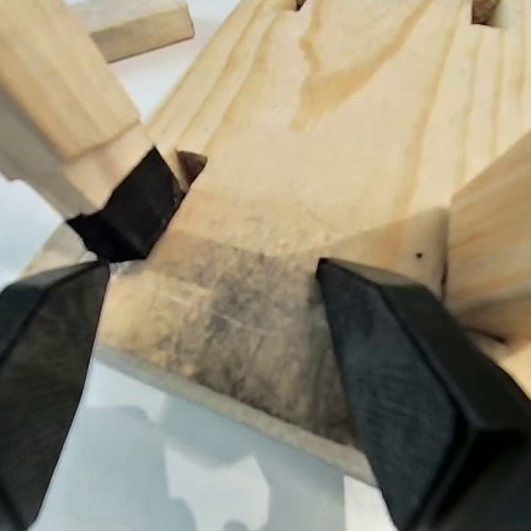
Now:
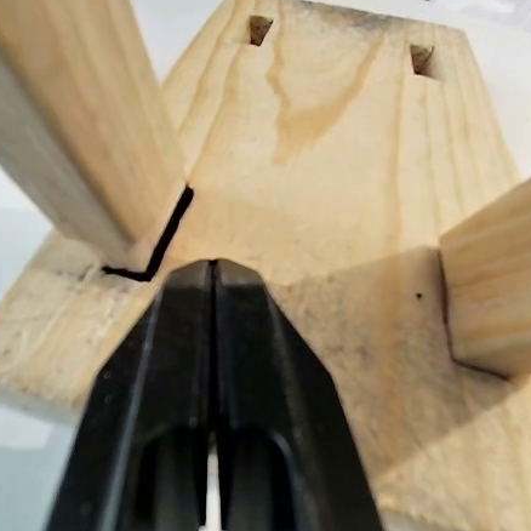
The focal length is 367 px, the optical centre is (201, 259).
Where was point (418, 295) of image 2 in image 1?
moved
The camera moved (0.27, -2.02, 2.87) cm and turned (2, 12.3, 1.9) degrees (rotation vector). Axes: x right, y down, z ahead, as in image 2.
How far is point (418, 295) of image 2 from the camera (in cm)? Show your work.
In image 1: it moved, so can't triangulate
Estimated depth: about 10.0 cm
